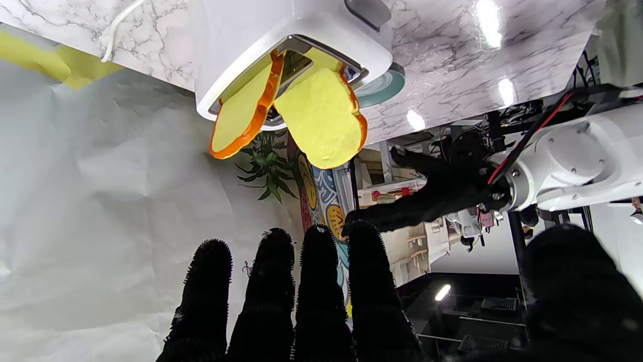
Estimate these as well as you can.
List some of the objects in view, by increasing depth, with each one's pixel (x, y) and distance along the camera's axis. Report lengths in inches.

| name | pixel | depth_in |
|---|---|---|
| white toaster | [235, 39] | 9.6 |
| yellow toy bread slice | [241, 117] | 10.0 |
| yellow toy bread slice | [321, 113] | 11.8 |
| teal round object | [388, 85] | 24.7 |
| green potted plant | [268, 167] | 45.1 |

